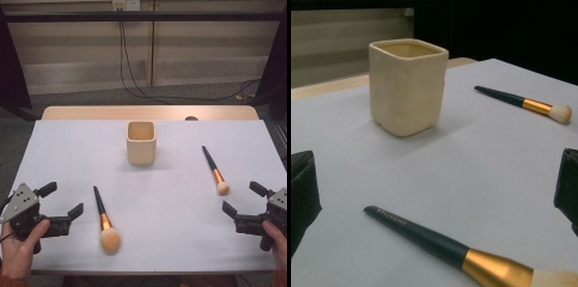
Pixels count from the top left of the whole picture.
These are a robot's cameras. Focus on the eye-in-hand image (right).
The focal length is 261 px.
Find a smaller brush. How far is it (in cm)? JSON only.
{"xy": [528, 104], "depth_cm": 44.7}
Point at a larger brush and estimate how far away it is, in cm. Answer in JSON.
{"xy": [456, 250], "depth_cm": 19.7}
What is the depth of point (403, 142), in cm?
34.3
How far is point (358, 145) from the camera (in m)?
0.330
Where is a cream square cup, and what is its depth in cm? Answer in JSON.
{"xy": [407, 86], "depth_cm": 30.2}
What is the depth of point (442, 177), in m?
0.289
